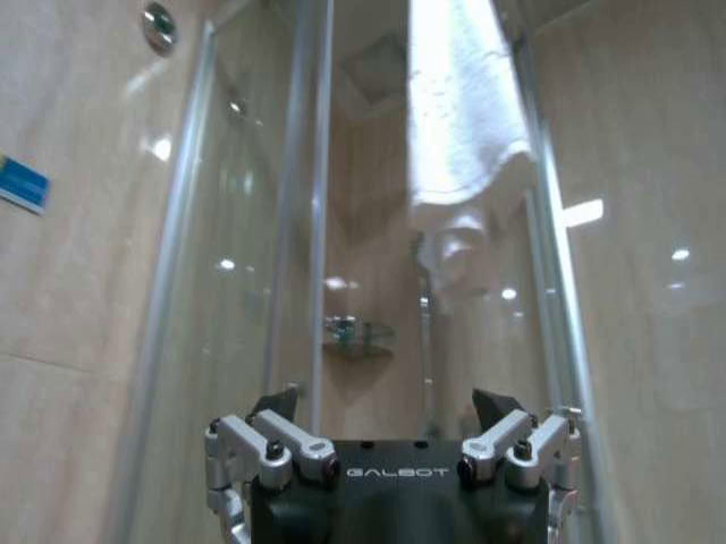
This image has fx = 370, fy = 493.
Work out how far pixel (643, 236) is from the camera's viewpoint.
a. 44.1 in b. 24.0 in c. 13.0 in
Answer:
a
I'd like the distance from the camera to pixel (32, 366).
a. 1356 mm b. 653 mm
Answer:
b
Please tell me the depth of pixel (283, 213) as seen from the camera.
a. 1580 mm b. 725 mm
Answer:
b
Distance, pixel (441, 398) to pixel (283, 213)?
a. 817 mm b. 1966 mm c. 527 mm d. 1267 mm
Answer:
a
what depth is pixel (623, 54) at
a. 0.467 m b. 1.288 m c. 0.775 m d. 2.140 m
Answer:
b
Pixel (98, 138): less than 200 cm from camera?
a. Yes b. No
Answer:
a
